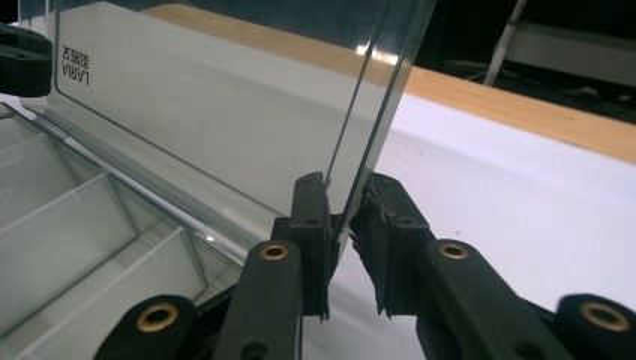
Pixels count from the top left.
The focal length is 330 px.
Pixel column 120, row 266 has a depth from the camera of 5.8 in.
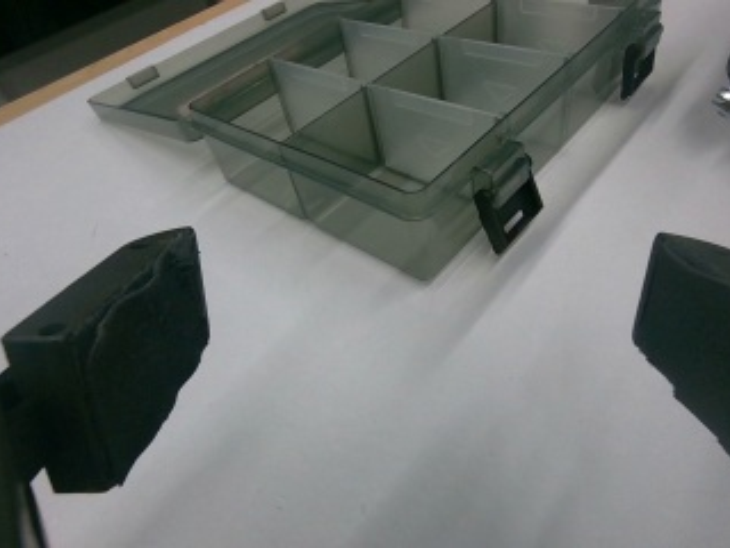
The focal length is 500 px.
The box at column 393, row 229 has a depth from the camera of 6.7 in.
